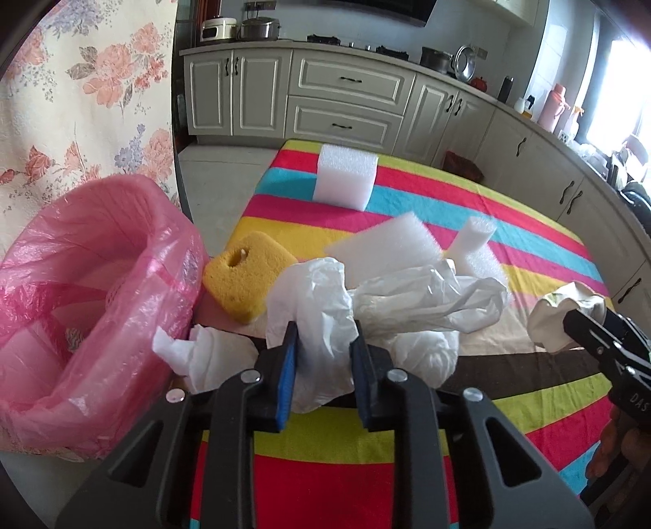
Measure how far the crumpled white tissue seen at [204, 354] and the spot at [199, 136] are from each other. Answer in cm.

Approx. 196.8 centimeters.

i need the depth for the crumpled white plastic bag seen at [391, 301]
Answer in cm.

Approx. 12.4 centimeters.

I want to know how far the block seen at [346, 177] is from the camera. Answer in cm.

Approx. 26.0 centimeters.

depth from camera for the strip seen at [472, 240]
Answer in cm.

Approx. 21.6 centimeters.

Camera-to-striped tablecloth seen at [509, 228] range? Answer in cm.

Approx. 33.8 centimeters.

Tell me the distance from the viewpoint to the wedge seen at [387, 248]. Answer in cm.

Approx. 19.7 centimeters.

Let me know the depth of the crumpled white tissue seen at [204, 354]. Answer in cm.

Approx. 11.2 centimeters.

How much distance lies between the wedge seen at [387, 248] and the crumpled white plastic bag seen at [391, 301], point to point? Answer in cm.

Approx. 8.2 centimeters.

